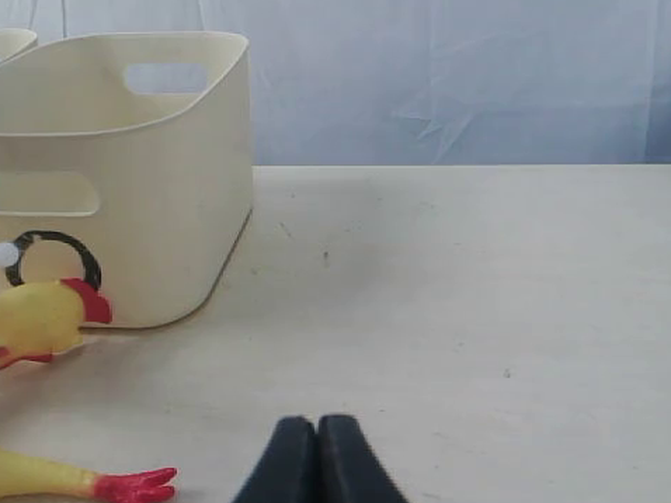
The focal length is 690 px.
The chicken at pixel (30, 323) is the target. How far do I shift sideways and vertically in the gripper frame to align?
left: 164 millimeters, down: 93 millimeters
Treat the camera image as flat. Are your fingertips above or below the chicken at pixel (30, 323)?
below
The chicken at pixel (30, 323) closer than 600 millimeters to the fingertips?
yes
